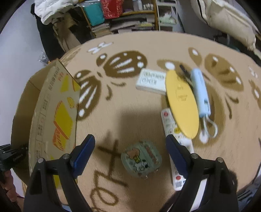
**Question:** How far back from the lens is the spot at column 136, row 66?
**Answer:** ~0.240 m

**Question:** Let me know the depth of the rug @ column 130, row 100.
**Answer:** ~0.204 m

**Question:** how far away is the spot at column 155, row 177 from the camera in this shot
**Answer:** ~0.134 m

